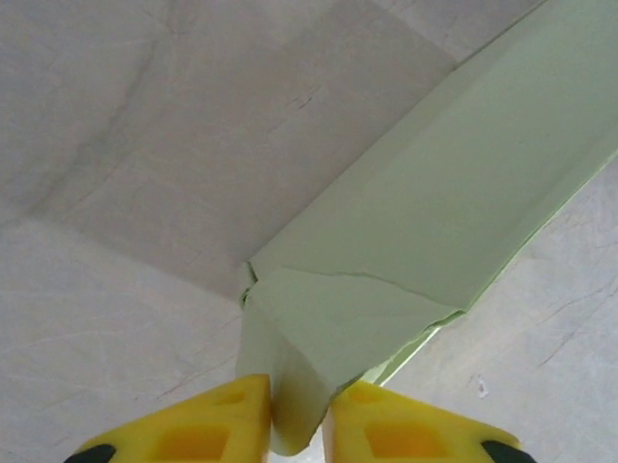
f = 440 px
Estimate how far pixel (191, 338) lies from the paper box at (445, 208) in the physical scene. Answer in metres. 0.145 m.
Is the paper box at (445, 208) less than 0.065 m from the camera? No.
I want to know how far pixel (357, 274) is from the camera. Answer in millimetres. 99 mm.
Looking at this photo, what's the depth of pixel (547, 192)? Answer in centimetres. 10.4 cm.
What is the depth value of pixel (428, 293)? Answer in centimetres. 9.4 cm.
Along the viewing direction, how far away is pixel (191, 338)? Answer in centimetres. 20.6 cm.
